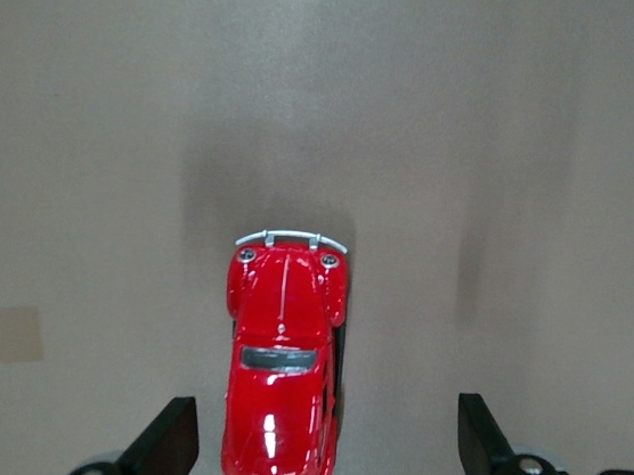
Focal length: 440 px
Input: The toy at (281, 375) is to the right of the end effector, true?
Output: No.
